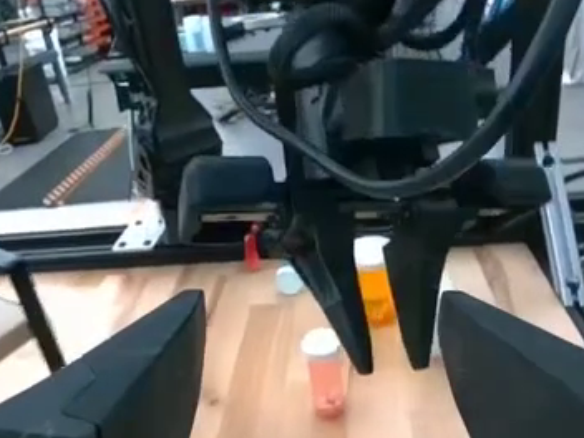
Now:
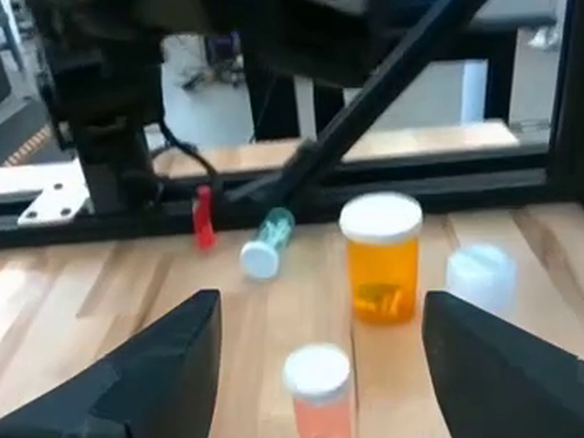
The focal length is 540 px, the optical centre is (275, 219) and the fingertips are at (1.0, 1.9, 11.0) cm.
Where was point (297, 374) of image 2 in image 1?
[310, 346]
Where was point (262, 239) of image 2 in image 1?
[292, 265]
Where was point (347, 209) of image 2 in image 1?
[357, 243]
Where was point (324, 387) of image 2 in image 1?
[325, 353]
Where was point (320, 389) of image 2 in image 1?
[323, 355]
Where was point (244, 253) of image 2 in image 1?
[278, 275]
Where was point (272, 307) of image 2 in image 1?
[297, 315]
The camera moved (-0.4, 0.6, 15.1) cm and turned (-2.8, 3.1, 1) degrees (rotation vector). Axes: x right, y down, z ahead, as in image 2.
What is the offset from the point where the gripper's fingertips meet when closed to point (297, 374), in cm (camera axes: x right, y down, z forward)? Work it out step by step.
Same point in image 1: (310, 346)
Lens distortion: small
Corrected for the turn = (310, 346) rotated by (2.8, -3.1, -1) degrees = (282, 318)
Disparity in y = 318 − 374 = -56 px
Pixels from centre = 318 − 219 = 99 px
Depth = (focal length × move down − pixels from centre × move ahead) ÷ disparity = (540 × 0.6 − 99 × 15.1) ÷ (-56) = (324 − 1494.9) ÷ (-56) = -1170.9 ÷ (-56) = 20.9 cm
Right of the camera = (x − centre x) × depth ÷ focal length = (297 − 275) × 20.9 ÷ 540 = 0.9 cm
Down from the camera = (y − centre y) × depth ÷ focal length = (374 − 219) × 20.9 ÷ 540 = 6.0 cm
From the fingertips = (right, down, depth) − fingertips = (0.9, 6.0, 20.9) − (1.0, 1.9, 11.0) = (-0.1, 4.1, 9.9) cm
Would the fingertips close on that exact spot? no
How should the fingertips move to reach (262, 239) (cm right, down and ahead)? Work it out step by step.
Same point in image 1: (292, 265)
Lens distortion: small
Corrected for the turn = (292, 265) rotated by (2.8, -3.1, -1) degrees = (263, 238)
Disparity in x = 263 − 262 = 1 px, too small to triangulate
Depth by eye ≈ 37.7 cm
Right of the camera = (x − centre x) × depth ÷ focal length = (262 − 275) × 37.7 ÷ 540 = -0.9 cm
Down from the camera = (y − centre y) × depth ÷ focal length = (239 − 219) × 37.7 ÷ 540 = 1.4 cm
From the fingertips = (right, down, depth) − fingertips = (-0.9, 1.4, 37.7) − (1.0, 1.9, 11.0) = (-1.9, -0.5, 26.7) cm
Would the fingertips close on that exact spot? no
